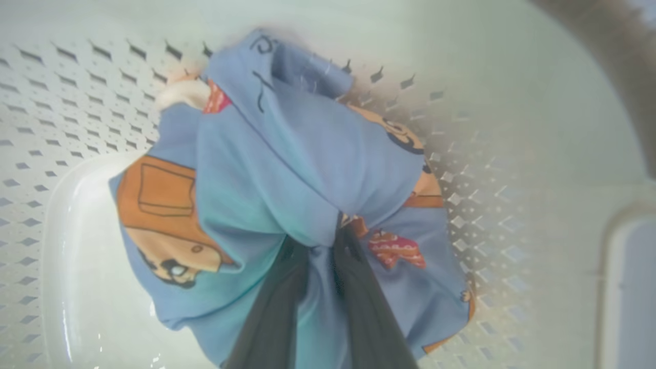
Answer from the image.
The spot at pixel (106, 348) appears at a camera distance of 16.1 cm.
The camera sees the spot at pixel (49, 266) at a depth of 14.0 cm.
The straight-line distance between the spot at pixel (66, 298) and the spot at pixel (50, 221) is 5.4 cm.
Of the two, the spot at pixel (127, 302) and the spot at pixel (50, 266), the farther is the spot at pixel (127, 302).
Measured in 3D, the distance from the spot at pixel (127, 302) to the spot at pixel (106, 348) is 3.2 cm.
From the lens, the spot at pixel (66, 298) is about 14.9 cm away.
From the viewpoint of this photo, the spot at pixel (73, 209) is 14.4 cm away.
